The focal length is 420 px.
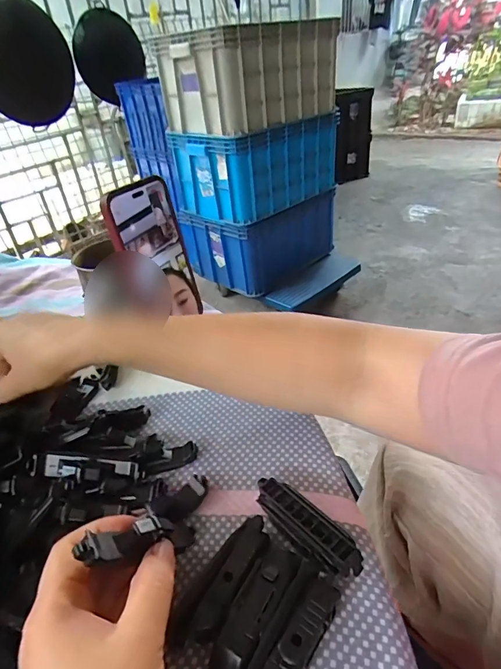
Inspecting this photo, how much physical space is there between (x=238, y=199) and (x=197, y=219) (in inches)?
12.77

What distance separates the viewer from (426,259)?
7.708ft

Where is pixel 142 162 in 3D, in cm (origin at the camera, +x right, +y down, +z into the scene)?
(-63.7, -101.4, 248.7)

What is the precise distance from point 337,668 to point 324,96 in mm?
1894

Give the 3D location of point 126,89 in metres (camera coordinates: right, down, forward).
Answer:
(-0.664, -1.311, 2.253)

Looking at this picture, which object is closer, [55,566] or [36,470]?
[55,566]

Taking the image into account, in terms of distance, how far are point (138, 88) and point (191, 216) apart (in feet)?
2.891

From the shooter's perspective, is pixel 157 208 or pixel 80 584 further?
pixel 157 208

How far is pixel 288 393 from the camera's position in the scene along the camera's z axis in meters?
0.315

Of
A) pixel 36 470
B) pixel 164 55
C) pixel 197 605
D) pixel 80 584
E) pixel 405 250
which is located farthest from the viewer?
pixel 405 250

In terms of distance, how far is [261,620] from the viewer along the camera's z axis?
8.38 inches

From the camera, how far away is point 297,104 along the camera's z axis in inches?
63.86

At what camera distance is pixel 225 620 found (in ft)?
0.699

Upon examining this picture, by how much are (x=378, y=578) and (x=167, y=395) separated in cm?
22.4

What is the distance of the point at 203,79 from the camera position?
1.452 metres

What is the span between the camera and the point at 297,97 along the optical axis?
159.8cm

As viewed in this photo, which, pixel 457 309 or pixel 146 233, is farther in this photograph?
pixel 457 309

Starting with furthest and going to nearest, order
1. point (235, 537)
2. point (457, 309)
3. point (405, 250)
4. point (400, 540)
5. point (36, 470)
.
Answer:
point (405, 250) → point (457, 309) → point (400, 540) → point (36, 470) → point (235, 537)

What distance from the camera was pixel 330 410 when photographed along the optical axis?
0.315 meters

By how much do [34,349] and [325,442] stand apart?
231 mm

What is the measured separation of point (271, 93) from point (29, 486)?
1.622 meters

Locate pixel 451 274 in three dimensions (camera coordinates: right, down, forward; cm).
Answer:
(104.5, -31.2, 218.5)

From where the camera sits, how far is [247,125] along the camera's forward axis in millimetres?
1497
